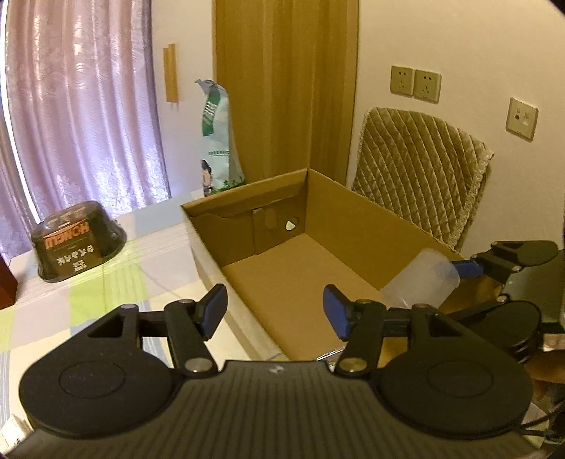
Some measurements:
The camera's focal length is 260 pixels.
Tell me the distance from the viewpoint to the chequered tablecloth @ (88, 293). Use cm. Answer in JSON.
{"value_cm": 34.5}
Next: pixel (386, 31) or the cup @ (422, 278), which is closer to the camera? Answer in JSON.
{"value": "cup @ (422, 278)"}
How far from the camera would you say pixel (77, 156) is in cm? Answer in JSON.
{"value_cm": 103.1}
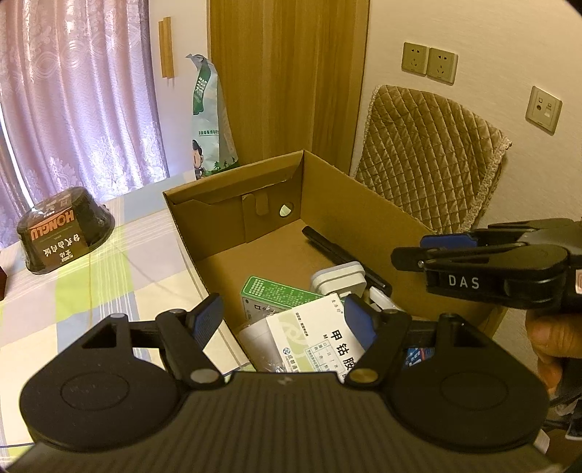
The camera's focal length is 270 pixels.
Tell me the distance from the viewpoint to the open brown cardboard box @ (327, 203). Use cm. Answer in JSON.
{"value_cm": 38.7}
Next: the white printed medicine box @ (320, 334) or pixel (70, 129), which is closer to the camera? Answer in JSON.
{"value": "white printed medicine box @ (320, 334)"}
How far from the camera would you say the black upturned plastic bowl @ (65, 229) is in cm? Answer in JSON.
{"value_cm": 34.8}
